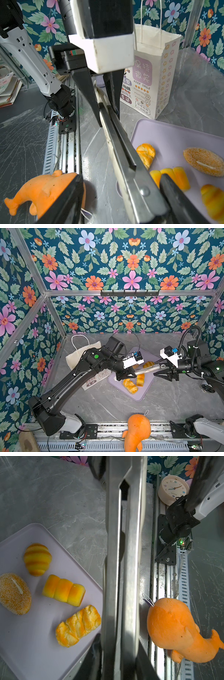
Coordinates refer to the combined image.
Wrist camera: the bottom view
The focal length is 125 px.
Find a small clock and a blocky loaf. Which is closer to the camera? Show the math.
Small clock: at (173, 488), depth ≈ 51.1 cm
Blocky loaf: at (63, 590), depth ≈ 29.6 cm
Depths: 29.6 < 51.1
Closer: blocky loaf
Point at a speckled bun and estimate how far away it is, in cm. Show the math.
Pixel: (13, 593)
Opposite edges: (3, 574), (24, 614)
Size in pixels = √((24 − 3)² + (614 − 574)²) = 45 px
Actual size ≈ 10.8 cm
Depth = focal length × actual size ÷ size in pixels = 125 × 10.8 ÷ 45 = 30.0 cm
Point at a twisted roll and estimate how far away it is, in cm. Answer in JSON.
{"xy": [78, 625], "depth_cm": 30.3}
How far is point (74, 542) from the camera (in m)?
0.42
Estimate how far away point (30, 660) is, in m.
0.30
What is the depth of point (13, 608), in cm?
29.7
